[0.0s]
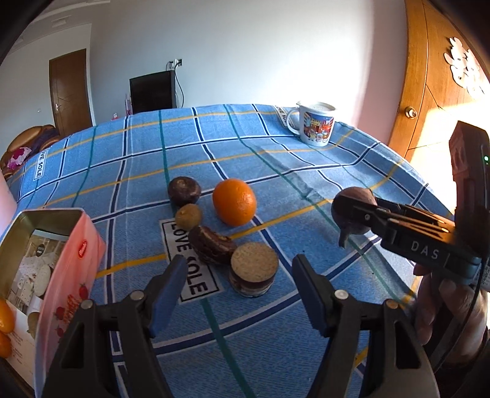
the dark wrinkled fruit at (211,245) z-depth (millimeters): 135
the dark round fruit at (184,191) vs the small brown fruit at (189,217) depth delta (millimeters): 28
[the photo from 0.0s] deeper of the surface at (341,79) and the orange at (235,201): surface at (341,79)
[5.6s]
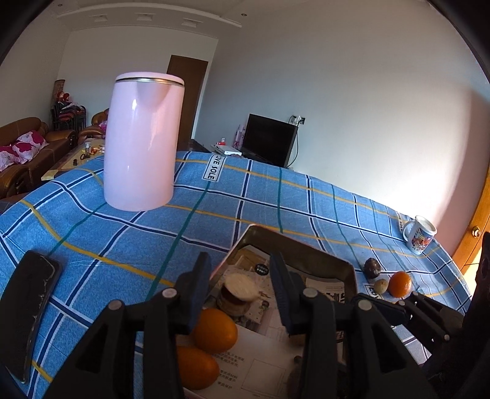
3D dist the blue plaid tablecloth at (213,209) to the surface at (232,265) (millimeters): 136
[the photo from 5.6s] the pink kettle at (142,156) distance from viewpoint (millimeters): 242
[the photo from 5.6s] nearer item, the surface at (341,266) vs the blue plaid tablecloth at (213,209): surface at (341,266)
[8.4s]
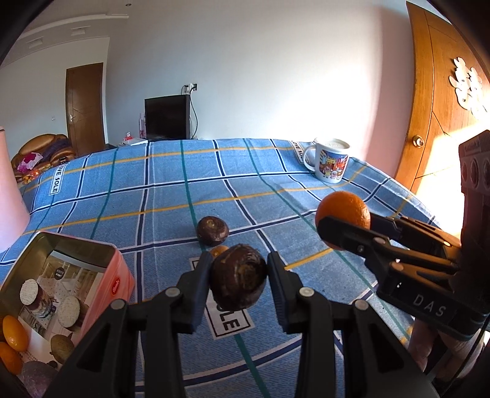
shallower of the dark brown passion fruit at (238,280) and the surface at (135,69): dark brown passion fruit at (238,280)
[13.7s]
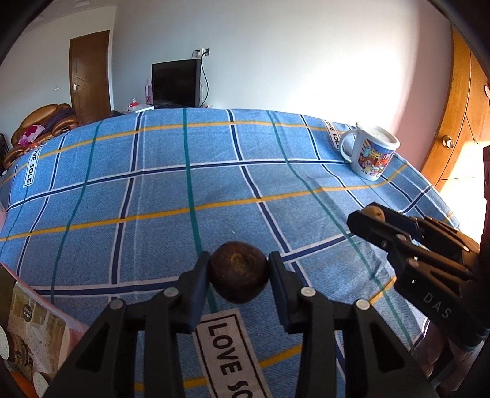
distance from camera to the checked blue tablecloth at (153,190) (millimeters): 209
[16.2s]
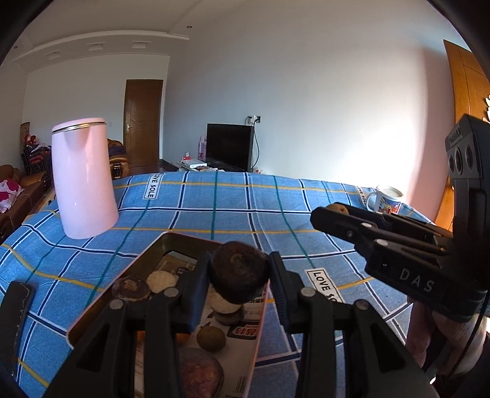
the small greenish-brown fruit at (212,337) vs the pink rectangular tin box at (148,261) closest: small greenish-brown fruit
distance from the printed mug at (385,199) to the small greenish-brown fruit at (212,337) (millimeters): 532
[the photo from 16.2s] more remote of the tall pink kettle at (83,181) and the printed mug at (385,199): printed mug
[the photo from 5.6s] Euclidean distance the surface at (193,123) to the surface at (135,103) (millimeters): 4427
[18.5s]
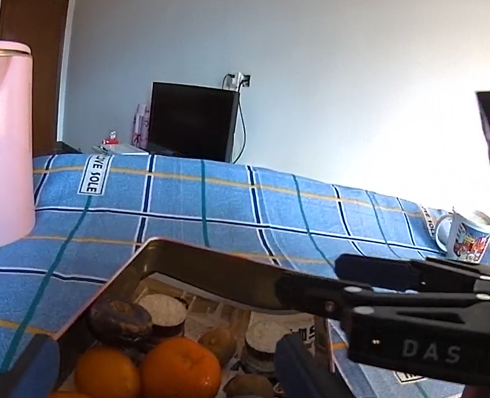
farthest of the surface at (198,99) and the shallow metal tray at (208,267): surface at (198,99)
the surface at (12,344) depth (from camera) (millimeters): 171
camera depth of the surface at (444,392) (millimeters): 225
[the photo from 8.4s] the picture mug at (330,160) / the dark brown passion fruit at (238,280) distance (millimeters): 390
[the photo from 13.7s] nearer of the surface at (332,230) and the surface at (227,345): surface at (227,345)
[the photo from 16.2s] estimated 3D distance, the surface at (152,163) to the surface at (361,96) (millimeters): 4357
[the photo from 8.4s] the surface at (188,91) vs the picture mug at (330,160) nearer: picture mug at (330,160)
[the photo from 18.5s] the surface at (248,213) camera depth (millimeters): 487
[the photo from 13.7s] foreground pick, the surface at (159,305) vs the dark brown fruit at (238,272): surface at (159,305)
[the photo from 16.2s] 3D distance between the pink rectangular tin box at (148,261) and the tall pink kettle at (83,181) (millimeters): 195
